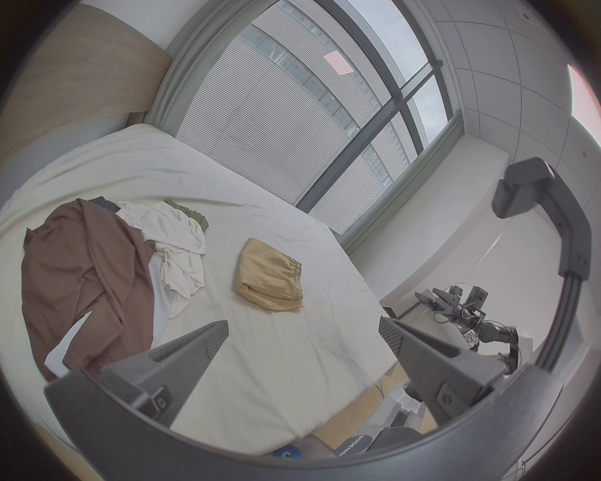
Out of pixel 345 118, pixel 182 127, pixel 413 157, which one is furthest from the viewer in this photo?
pixel 413 157

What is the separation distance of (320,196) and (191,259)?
144.9cm

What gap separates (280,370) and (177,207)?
577mm

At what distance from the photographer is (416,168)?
159.7cm

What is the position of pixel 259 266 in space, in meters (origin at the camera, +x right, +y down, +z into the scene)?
(-0.133, 0.083, 0.518)

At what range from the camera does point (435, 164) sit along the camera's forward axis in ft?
5.372

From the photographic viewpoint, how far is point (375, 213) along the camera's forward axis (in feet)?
6.101

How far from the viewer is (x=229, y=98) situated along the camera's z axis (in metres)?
0.884

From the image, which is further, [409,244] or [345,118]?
[409,244]

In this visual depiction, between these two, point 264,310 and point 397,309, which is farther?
point 397,309

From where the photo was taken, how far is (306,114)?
116.2 cm

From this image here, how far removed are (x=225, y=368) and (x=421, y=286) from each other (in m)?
2.707

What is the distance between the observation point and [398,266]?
1.885 m

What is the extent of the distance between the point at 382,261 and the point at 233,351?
214.3cm

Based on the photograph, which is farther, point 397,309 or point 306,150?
point 397,309

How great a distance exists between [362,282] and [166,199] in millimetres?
1330

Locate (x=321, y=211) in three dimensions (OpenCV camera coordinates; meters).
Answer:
(0.244, -0.330, 1.780)

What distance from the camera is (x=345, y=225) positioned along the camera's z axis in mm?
2020

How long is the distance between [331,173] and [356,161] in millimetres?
288

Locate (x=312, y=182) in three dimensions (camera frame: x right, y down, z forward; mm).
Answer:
(131, -614, 1634)

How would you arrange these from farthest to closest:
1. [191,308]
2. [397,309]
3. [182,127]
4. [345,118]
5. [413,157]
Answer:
[397,309] → [413,157] → [345,118] → [182,127] → [191,308]

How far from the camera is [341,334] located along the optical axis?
0.584 meters

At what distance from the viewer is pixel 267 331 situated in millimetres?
399
